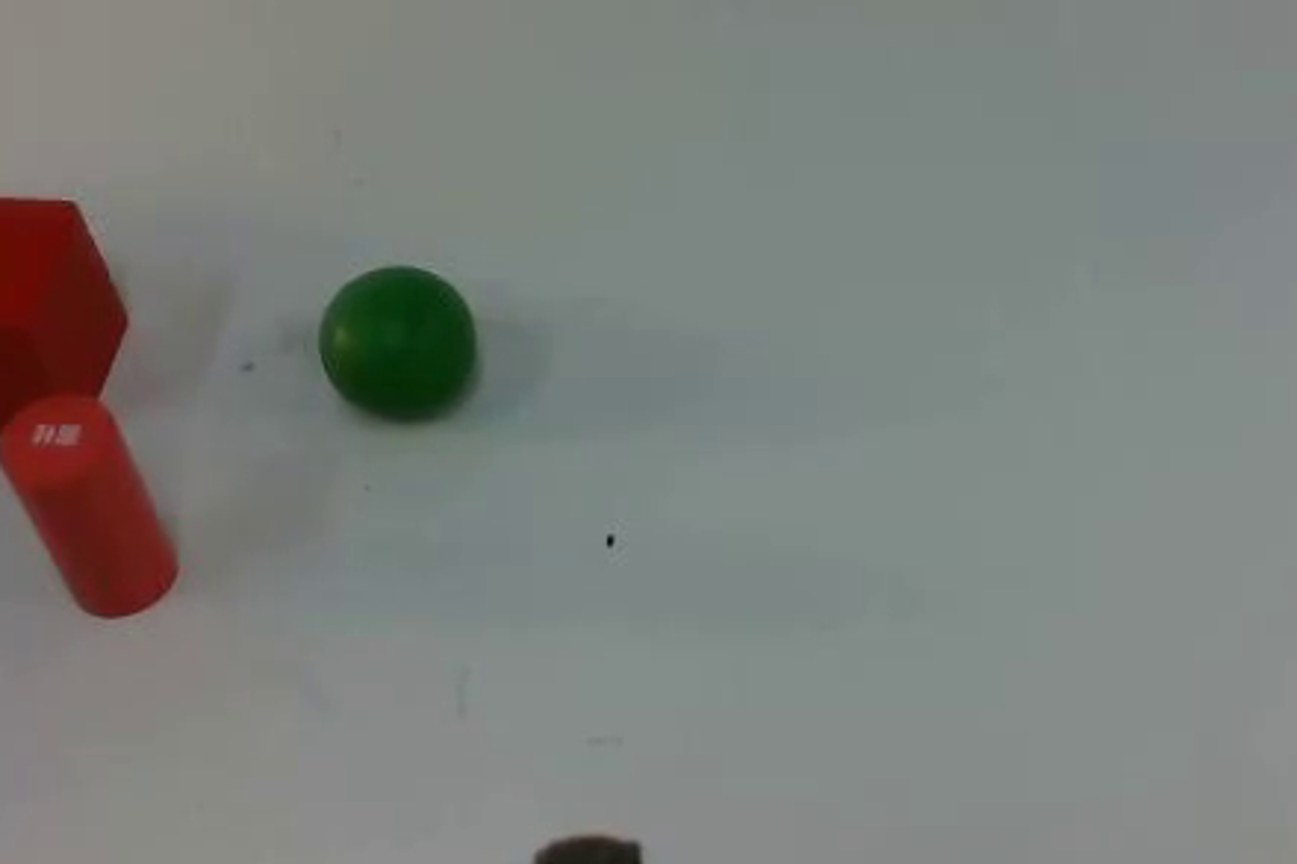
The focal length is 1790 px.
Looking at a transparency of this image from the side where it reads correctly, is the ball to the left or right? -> Left
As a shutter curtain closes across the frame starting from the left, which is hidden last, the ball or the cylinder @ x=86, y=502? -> The ball
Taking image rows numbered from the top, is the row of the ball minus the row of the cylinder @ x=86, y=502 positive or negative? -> Negative
